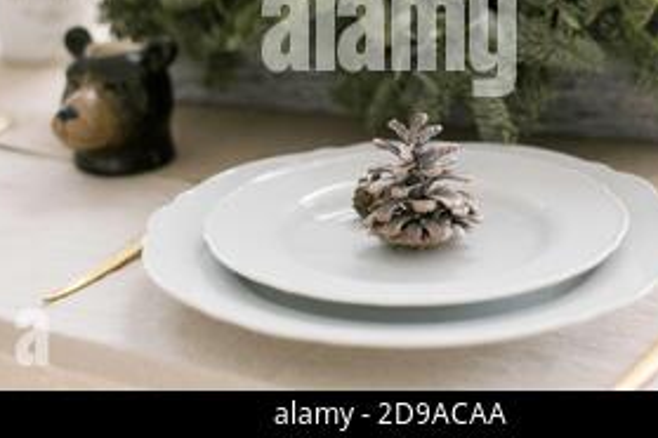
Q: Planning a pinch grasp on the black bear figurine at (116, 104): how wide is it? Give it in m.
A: 0.07
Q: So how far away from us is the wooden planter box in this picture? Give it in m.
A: 1.44
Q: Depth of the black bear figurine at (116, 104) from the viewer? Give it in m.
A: 1.40
